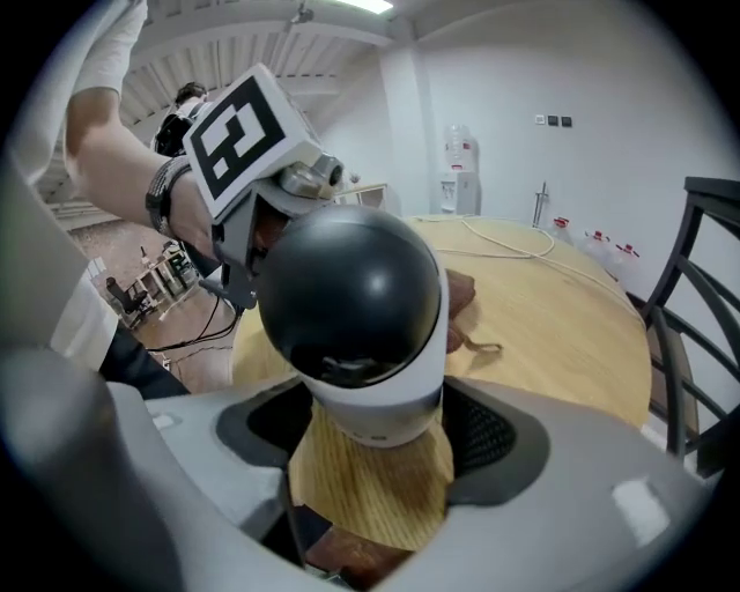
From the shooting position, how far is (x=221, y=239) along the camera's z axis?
3.12 inches

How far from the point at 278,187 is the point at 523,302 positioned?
0.740 ft

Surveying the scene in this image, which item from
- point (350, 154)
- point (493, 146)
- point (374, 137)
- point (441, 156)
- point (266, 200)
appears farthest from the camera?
point (350, 154)

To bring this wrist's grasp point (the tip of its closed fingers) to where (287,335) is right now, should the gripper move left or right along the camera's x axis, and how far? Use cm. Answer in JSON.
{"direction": "left", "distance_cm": 2.1}

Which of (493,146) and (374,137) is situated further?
(374,137)

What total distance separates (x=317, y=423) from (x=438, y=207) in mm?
2174

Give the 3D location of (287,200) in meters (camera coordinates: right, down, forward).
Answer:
(-0.046, -0.047, 0.079)

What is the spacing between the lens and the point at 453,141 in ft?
4.104

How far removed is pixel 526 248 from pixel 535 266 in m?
0.069

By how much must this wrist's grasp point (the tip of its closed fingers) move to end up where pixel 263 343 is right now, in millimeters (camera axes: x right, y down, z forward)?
(-109, 1, 51)

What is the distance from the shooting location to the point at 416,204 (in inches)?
80.70

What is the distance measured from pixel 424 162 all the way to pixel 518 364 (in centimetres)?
220.7

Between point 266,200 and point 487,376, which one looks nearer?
point 266,200

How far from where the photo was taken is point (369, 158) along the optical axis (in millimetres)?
2452

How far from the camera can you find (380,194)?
2773mm

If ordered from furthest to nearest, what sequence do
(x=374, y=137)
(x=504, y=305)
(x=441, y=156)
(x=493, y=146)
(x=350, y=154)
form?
(x=350, y=154) > (x=374, y=137) > (x=441, y=156) > (x=493, y=146) > (x=504, y=305)

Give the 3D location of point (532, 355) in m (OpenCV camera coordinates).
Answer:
(0.122, 0.050, 0.104)

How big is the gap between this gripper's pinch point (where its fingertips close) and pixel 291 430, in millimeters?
55

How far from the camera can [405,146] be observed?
1.708 metres

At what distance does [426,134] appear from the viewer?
1445mm

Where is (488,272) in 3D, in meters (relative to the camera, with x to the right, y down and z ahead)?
(0.144, -0.024, 0.198)

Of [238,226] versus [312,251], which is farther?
[238,226]

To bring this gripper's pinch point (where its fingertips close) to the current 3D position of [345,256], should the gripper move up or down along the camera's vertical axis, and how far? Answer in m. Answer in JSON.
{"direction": "up", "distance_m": 0.063}

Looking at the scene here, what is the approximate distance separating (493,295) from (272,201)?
203 millimetres

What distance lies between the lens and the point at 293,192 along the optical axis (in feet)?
0.267

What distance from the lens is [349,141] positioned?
8.286 feet

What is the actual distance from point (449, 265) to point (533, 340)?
0.139 meters
